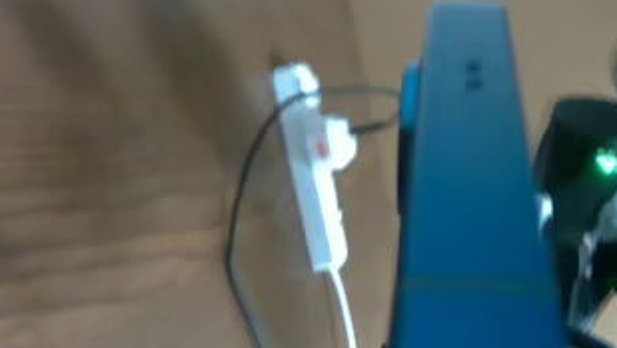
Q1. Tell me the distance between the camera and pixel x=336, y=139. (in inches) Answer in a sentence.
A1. The camera is 25.1 inches from pixel x=336, y=139.

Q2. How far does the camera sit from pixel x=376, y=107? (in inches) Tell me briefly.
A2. Close to 42.5 inches.

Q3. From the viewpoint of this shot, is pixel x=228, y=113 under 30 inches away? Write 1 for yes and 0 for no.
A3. 1

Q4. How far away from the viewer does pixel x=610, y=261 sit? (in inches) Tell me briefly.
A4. Somewhere near 13.2 inches.

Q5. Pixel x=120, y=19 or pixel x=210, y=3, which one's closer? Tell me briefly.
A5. Closer: pixel x=120, y=19

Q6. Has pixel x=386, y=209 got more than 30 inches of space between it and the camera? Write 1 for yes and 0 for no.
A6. 1

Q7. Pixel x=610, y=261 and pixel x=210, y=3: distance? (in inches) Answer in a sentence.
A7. It's about 14.9 inches.

